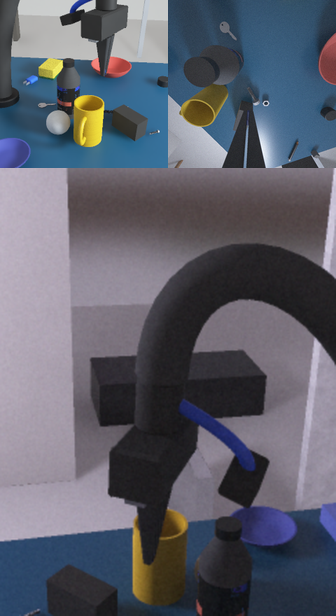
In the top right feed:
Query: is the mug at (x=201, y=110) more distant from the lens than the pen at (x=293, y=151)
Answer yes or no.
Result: No.
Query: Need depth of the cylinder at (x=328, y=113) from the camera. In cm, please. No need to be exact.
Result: Approximately 26 cm.
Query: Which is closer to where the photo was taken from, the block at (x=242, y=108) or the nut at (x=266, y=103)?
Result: The block.
